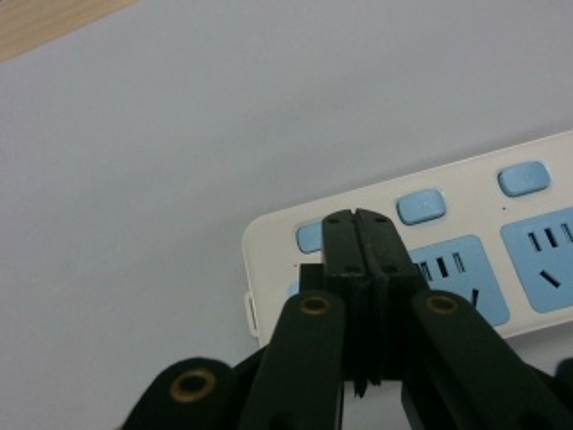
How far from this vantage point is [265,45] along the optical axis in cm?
23.6

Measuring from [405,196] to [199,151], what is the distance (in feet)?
0.393

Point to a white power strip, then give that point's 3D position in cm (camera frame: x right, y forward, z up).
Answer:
[500, 251], at (8.0, 13.9, -1.4)

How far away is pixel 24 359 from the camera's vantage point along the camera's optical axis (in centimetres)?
19.9

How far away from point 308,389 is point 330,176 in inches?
6.01

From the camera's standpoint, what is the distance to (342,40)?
0.226 m

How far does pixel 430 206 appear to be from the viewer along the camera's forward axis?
148 mm

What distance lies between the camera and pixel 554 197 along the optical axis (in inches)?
5.53

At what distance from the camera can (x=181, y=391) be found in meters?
0.058

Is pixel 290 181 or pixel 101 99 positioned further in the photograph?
pixel 101 99

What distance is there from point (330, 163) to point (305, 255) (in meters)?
0.064

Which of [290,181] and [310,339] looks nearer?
[310,339]

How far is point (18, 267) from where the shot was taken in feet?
0.715

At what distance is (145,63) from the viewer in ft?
0.824

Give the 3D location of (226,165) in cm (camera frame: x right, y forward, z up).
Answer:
(-3.2, 21.3, 2.6)

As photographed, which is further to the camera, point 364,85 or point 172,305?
point 364,85

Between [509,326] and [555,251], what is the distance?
34 mm

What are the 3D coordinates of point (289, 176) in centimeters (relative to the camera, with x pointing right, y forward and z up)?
(0.2, 20.3, 2.0)
